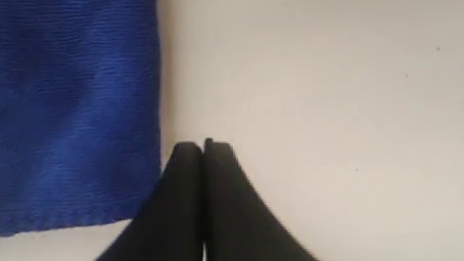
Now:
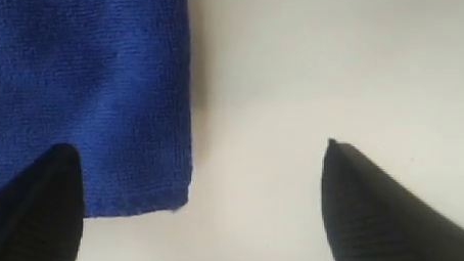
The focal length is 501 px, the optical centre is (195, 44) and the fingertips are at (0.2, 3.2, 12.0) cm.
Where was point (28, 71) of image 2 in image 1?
[12, 90]
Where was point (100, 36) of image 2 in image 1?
[81, 58]
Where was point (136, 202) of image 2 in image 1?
[110, 210]
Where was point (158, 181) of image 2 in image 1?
[130, 191]
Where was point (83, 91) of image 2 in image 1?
[63, 109]
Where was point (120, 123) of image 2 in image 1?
[96, 137]
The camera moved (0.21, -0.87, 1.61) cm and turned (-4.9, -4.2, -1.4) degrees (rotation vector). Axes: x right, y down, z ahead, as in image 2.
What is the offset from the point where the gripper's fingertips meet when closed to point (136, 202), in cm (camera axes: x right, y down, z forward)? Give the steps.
Match in image 1: (110, 210)
Lens distortion: small
Without the rotation = (110, 210) rotated by (4.9, 4.2, 1.4) degrees = (146, 161)
Parallax in y = 161 − 202 = -41 px
Pixels from centre = 161 − 44 = 117 px
Depth = (focal length × move down − pixels from centre × move ahead) / parallax = (501 × (-0.87) − 117 × 1.61) / (-41) = (-435.87 − 188.37) / (-41) = -624.24 / (-41) = 15.2 cm
Right of the camera = (x − centre x) × depth / focal length = (136 − 195) × 15.2 / 501 = -1.8 cm
Down from the camera = (y − centre y) × depth / focal length = (202 − 44) × 15.2 / 501 = 4.8 cm
Offset = (right, down, depth) − fingertips = (-1.8, 4.8, 15.2) − (0.2, 3.2, 12.0) = (-2.0, 1.6, 3.2) cm
Would closing now pinch that exact spot? no
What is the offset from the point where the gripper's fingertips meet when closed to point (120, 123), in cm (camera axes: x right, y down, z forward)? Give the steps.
Match in image 1: (96, 137)
Lens distortion: small
Without the rotation = (96, 137) rotated by (4.9, 4.2, 1.4) degrees = (133, 90)
Parallax in y = 90 − 123 = -33 px
Pixels from centre = 90 − 44 = 46 px
Depth = (focal length × move down − pixels from centre × move ahead) / parallax = (501 × (-0.87) − 46 × 1.61) / (-33) = (-435.87 − 74.06) / (-33) = -509.93 / (-33) = 15.5 cm
Right of the camera = (x − centre x) × depth / focal length = (120 − 195) × 15.5 / 501 = -2.3 cm
Down from the camera = (y − centre y) × depth / focal length = (123 − 44) × 15.5 / 501 = 2.4 cm
Offset = (right, down, depth) − fingertips = (-2.3, 2.4, 15.5) − (0.2, 3.2, 12.0) = (-2.5, -0.8, 3.5) cm
Would closing now pinch that exact spot? no
